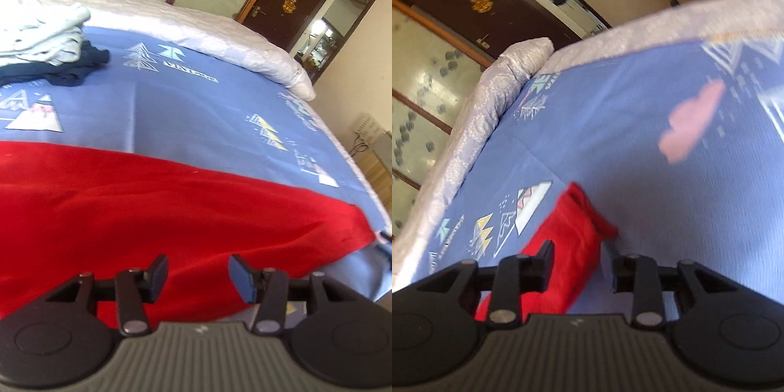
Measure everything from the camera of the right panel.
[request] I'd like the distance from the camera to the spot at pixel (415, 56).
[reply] 1466mm
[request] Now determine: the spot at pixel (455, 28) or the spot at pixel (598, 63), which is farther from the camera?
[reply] The spot at pixel (455, 28)
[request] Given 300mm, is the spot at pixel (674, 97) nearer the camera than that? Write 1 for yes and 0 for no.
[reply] 1
